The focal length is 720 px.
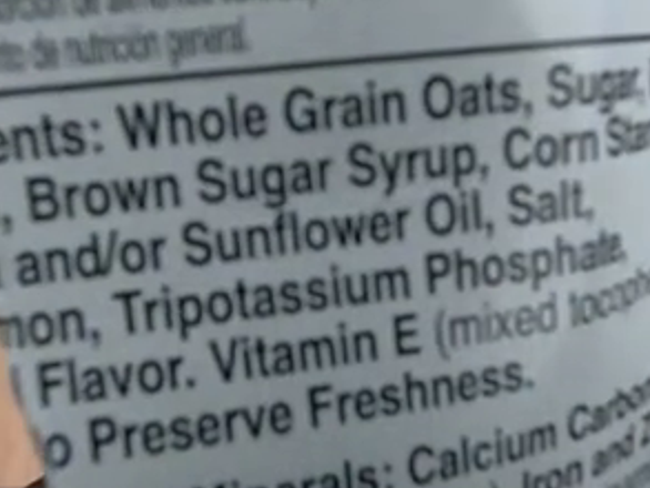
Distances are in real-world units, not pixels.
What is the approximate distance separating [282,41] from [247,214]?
0.041ft

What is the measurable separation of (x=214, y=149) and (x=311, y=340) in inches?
0.60

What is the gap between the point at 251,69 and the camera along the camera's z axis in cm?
5.0

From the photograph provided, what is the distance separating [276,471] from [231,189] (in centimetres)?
2.1

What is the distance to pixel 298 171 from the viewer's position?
0.170 ft

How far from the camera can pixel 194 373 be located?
0.170 feet

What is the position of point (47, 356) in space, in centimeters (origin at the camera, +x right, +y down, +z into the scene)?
(-1.9, 0.8, 5.1)

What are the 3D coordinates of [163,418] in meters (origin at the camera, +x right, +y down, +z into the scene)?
(-0.011, 0.012, 0.052)

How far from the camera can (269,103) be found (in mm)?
51

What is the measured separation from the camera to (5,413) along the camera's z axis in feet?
1.30

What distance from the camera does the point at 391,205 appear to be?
5.3 centimetres

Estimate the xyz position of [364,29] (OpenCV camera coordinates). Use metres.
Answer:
(0.003, -0.015, 0.051)

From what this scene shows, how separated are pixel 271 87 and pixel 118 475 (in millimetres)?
29

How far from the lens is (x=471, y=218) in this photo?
54mm

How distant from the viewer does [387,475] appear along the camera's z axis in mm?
54

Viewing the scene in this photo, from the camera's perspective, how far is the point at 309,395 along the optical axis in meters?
0.05
